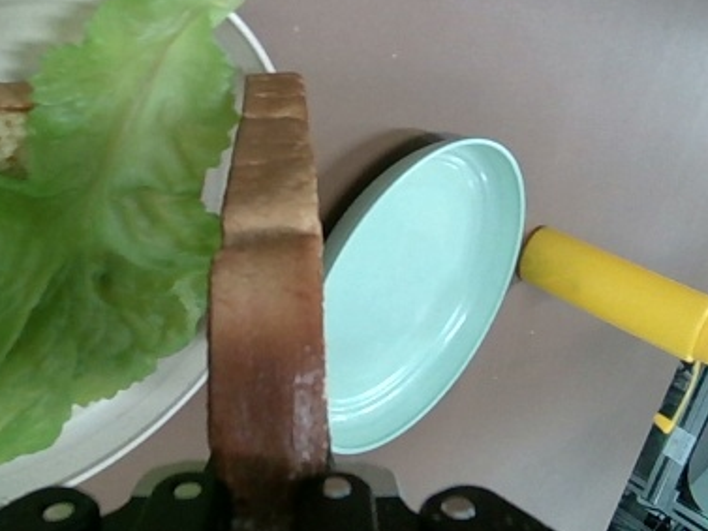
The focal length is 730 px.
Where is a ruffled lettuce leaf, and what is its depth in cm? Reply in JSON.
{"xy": [61, 276], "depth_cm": 20.9}
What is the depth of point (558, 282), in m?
0.57
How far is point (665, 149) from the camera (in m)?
0.76
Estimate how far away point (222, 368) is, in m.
0.12
